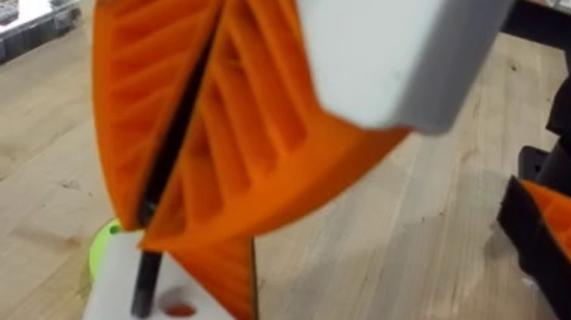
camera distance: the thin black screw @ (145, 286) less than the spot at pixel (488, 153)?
yes
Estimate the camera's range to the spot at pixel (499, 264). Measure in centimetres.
~44.9 centimetres
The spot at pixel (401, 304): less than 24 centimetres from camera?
no
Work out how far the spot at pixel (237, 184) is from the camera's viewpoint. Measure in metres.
~0.125 metres
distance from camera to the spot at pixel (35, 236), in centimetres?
~37.8 centimetres
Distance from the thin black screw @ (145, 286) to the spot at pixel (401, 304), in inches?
~11.1 inches
